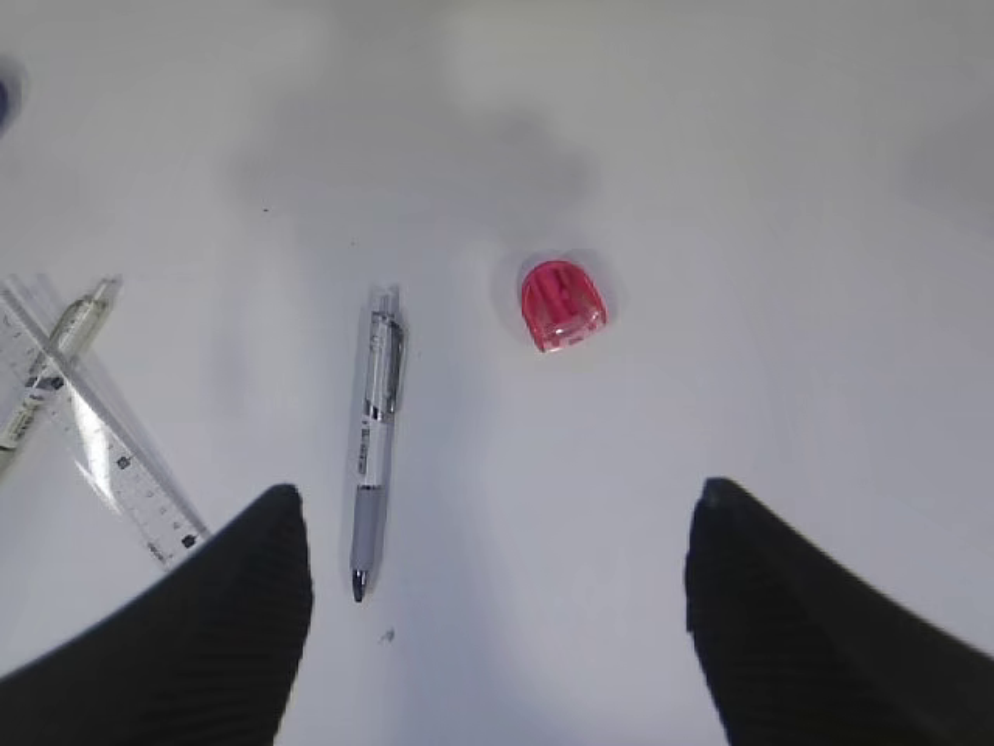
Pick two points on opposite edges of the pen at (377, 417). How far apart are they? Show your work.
Physical size ~ 15.0 cm
Edges: (360, 600), (390, 291)
Size in pixels = sqrt((390 - 360)**2 + (600 - 291)**2) = 310 px
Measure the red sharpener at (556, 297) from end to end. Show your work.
Physical size ~ 4.0 cm
Edges: (540, 264), (578, 341)
Size in pixels = sqrt((578 - 540)**2 + (341 - 264)**2) = 86 px
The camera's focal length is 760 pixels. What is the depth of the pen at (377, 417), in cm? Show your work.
Distance = focal length * physical size / size in pixels = 760 * 15.0 / 310 = 36.8 cm
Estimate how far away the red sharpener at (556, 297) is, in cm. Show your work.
Distance = focal length * physical size / size in pixels = 760 * 4.0 / 86 = 35.3 cm
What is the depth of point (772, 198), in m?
0.367
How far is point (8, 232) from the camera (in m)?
0.390
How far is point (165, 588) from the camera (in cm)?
8.7
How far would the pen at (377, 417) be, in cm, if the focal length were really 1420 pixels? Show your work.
Distance = focal length * physical size / size in pixels = 1420 * 15.0 / 310 = 68.7 cm
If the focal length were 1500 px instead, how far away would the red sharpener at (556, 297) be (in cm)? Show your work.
Distance = focal length * physical size / size in pixels = 1500 * 4.0 / 86 = 69.8 cm
